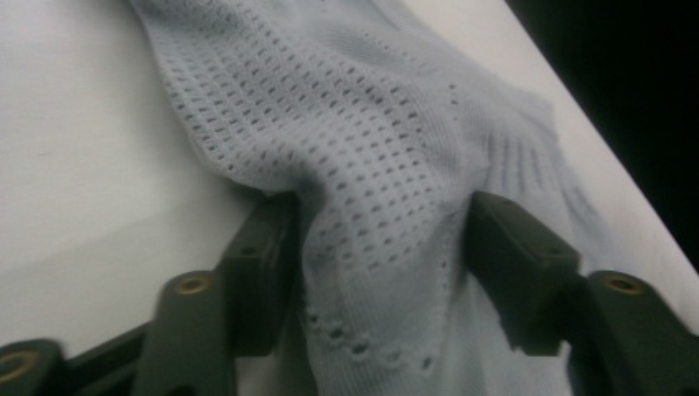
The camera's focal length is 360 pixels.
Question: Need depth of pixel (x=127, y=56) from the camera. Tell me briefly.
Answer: Somewhere near 106 mm.

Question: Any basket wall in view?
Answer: No.

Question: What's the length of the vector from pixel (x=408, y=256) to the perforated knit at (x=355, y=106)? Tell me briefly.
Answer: Somewhere around 42 mm.

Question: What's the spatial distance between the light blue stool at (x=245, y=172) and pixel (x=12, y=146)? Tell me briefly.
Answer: I can't spot any light blue stool.

